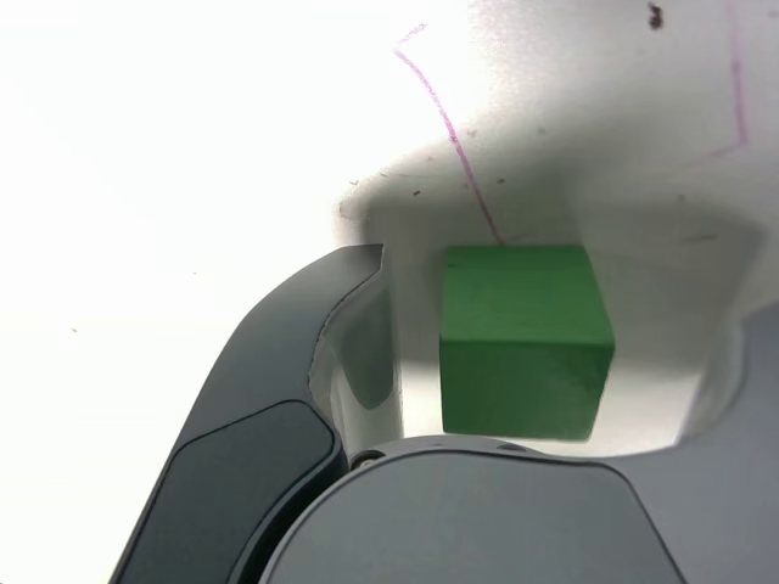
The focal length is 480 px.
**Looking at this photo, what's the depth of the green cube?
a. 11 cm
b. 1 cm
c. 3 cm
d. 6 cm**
a. 11 cm

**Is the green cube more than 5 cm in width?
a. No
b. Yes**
a. No

